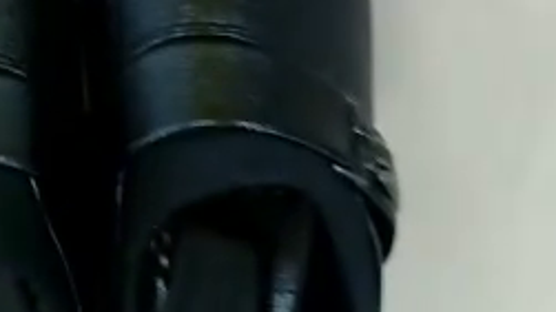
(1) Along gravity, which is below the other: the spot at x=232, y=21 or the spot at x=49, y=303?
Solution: The spot at x=232, y=21
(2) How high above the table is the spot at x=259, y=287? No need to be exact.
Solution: 4 inches
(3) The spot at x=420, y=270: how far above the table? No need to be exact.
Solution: 0 inches
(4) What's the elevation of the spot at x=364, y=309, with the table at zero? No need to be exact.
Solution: 4 inches
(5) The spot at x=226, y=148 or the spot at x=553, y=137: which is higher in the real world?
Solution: The spot at x=226, y=148
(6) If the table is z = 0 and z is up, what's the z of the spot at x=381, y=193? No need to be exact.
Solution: 3 inches
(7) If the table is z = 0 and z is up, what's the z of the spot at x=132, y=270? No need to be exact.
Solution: 4 inches
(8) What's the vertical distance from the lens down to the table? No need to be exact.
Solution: 10 inches
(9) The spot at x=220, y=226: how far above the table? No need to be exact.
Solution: 4 inches
